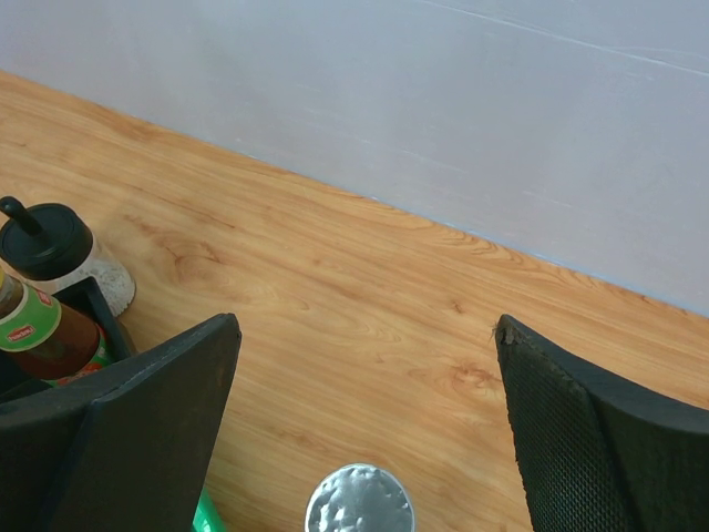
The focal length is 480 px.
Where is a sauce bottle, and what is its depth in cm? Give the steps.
Position in the image: (48, 335)
Edge pixels: (1, 349), (37, 289)
Apparent size = √((37 − 1)² + (349 − 289)²) = 70 px
Actual size ≈ 4.3 cm
Depth = focal length × actual size / apparent size = 480 × 4.3 / 70 = 29.5 cm
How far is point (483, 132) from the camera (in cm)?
40.3
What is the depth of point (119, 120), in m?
0.60
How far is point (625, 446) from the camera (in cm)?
6.7
